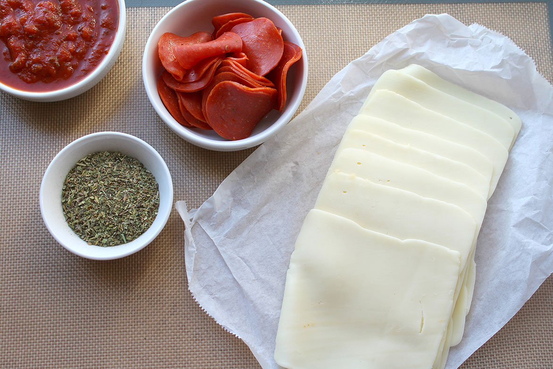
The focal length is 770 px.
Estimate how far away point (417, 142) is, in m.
0.470
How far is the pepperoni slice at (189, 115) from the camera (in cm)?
47.1
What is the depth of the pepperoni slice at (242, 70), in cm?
45.2
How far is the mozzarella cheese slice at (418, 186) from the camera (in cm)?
45.9
